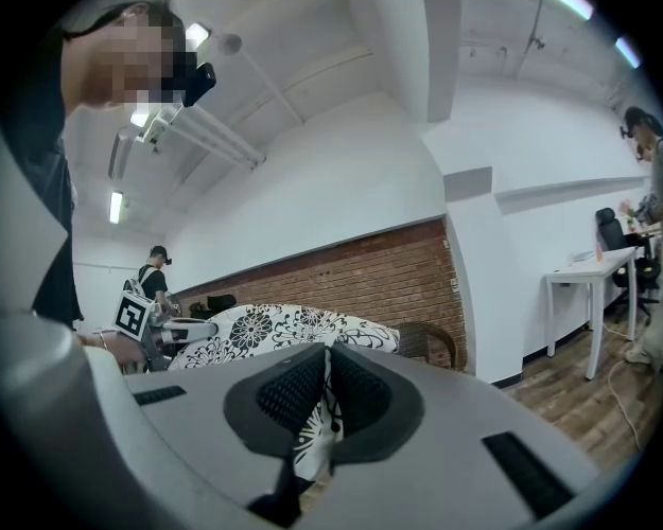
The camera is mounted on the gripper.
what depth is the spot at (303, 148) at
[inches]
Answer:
62.7
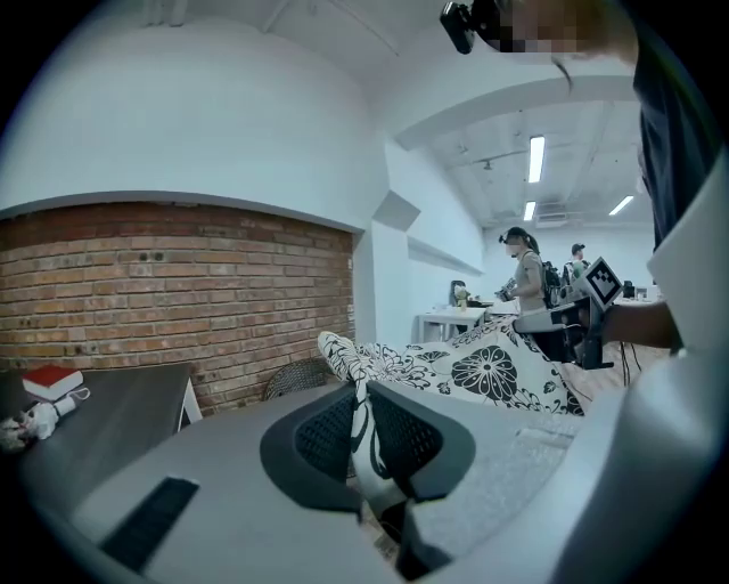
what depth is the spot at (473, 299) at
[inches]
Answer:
126.0
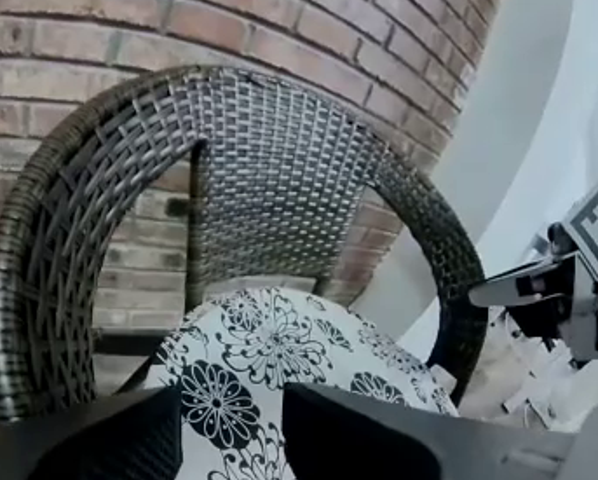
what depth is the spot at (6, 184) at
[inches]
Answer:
10.1
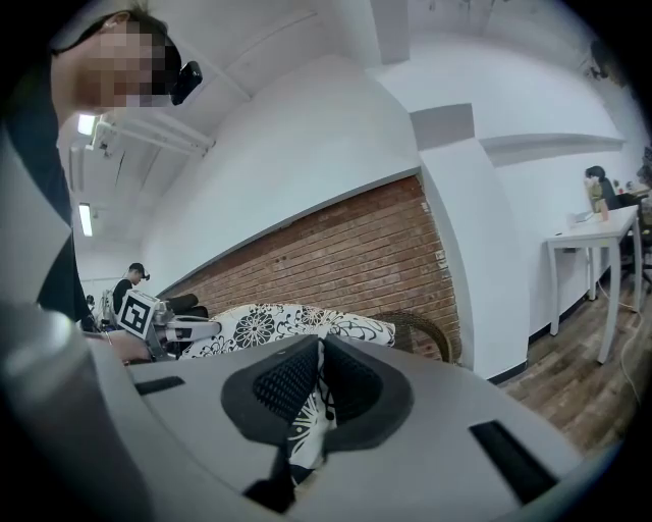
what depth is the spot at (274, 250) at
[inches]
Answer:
48.5
